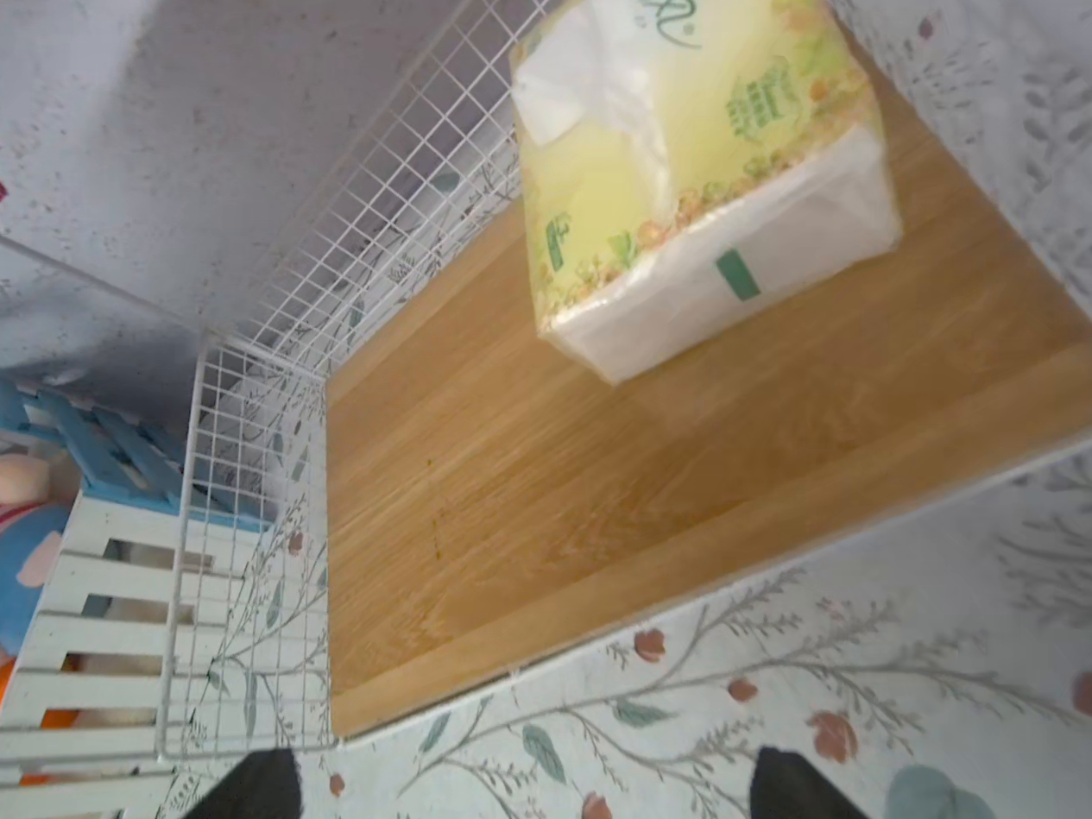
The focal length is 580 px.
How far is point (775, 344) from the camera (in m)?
0.18
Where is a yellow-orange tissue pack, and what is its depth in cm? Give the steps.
Pixel: (693, 97)
Opposite edges: (524, 184), (877, 113)
Apparent size = √((877 - 524)² + (184 - 113)²) = 360 px
Actual size ≈ 9.4 cm
Distance from the camera = focal length · actual size / apparent size = 580 · 9.4 / 360 = 15.1 cm
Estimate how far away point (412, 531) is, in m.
0.26
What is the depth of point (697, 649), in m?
0.18
